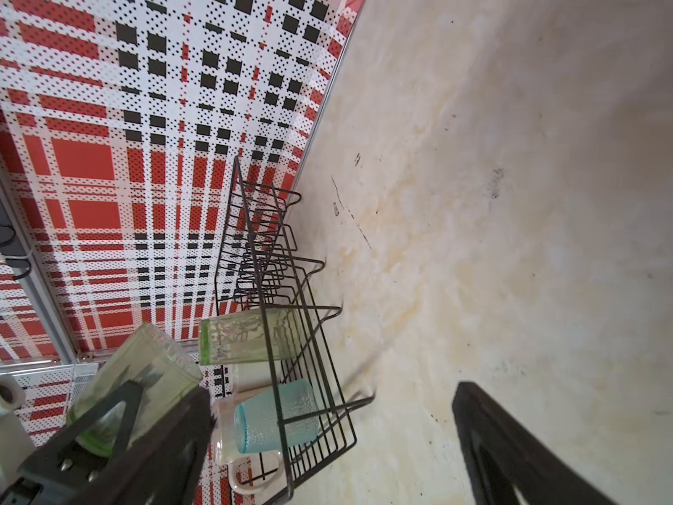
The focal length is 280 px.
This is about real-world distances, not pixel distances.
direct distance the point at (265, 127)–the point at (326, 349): 384mm
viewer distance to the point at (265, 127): 520mm
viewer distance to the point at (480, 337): 216mm
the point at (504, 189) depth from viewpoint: 201mm
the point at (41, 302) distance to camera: 589mm
